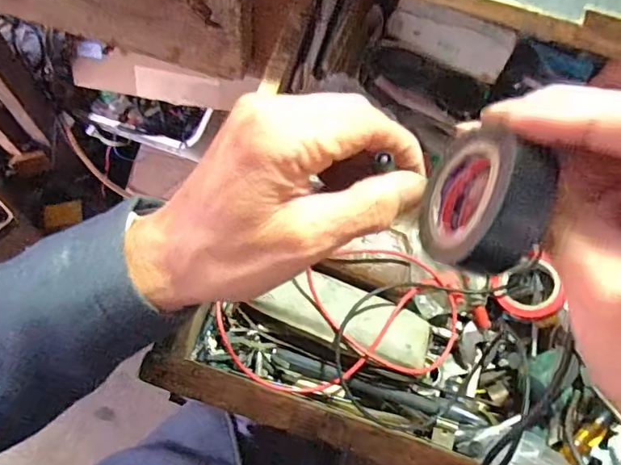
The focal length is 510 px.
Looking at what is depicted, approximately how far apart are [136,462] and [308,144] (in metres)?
0.434

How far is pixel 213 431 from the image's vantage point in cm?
49.1

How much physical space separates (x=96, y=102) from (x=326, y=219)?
2.670 feet

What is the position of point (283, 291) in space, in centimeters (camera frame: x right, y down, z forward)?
(-2.3, 4.6, 39.9)

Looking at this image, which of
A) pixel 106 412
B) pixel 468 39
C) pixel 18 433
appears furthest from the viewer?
pixel 106 412

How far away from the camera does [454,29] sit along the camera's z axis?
448 mm

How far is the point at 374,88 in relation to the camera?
44.5 centimetres

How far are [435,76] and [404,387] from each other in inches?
10.66

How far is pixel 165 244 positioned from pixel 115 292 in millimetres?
31

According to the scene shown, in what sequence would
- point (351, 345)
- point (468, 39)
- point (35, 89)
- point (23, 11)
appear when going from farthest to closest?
point (35, 89) > point (23, 11) > point (468, 39) > point (351, 345)

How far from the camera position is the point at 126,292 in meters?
0.220

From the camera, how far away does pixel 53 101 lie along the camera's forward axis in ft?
2.821

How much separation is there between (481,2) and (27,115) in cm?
82.0

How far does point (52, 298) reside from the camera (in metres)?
0.226

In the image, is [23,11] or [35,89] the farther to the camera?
[35,89]

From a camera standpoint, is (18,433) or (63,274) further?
(18,433)

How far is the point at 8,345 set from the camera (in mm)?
234

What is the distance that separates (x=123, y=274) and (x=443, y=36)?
0.360m

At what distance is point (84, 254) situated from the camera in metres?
0.231

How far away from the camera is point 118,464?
505 millimetres

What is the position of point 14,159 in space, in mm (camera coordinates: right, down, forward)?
(-634, -156, 1038)

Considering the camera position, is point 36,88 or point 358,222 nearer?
point 358,222

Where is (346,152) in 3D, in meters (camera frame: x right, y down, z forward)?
(0.015, -0.034, 0.212)
